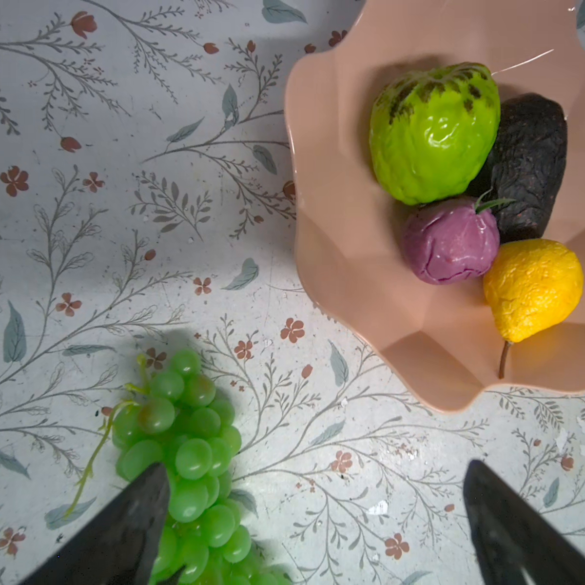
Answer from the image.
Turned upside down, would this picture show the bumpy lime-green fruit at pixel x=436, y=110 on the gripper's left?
Yes
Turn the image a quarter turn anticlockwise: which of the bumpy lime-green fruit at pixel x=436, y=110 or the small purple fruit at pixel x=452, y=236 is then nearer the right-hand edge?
The small purple fruit
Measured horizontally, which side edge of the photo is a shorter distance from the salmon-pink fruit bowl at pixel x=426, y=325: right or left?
Right
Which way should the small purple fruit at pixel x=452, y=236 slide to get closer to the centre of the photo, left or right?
Left
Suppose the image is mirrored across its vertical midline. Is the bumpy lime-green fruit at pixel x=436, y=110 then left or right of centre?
Left
